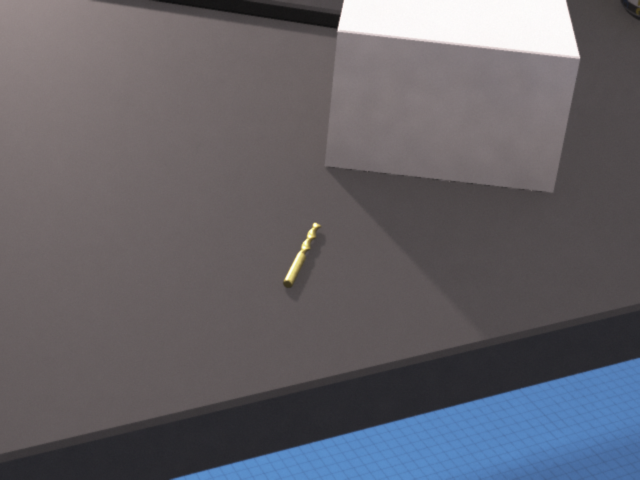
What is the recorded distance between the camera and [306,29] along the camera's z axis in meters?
0.77

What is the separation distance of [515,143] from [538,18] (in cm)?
6.6

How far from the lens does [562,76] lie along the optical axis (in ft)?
1.90

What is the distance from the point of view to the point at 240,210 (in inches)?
22.36

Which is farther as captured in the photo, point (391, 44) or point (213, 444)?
point (391, 44)

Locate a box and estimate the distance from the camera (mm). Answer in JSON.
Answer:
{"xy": [453, 90], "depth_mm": 586}

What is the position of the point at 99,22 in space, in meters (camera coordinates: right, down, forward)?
(-0.132, -0.130, 0.753)

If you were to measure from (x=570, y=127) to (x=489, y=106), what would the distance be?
0.11m

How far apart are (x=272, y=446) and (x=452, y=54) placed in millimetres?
211

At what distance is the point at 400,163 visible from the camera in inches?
23.91

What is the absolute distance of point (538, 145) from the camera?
0.60 m

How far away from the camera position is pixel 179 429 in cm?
44.1

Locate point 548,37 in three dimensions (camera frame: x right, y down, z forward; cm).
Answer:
(10.7, -9.5, 59.2)

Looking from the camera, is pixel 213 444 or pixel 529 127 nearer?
pixel 213 444

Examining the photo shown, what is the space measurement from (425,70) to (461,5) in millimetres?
57

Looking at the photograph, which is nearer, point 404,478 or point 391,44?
point 391,44

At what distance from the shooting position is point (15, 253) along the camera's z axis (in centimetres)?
52.0

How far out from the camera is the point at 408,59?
1.905ft
